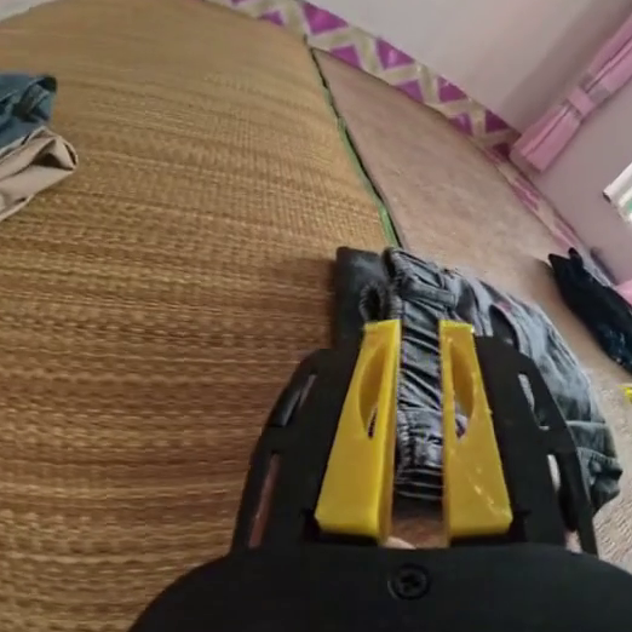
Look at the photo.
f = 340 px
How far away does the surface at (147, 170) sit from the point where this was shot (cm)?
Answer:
roughly 44.7 cm
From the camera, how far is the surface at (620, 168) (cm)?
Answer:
roughly 164.2 cm
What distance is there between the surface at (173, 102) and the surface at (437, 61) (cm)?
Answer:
roughly 224.4 cm
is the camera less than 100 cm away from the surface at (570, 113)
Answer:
nope
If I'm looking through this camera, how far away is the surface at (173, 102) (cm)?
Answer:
roughly 59.4 cm
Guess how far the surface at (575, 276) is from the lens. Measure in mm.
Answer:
roughly 983 mm
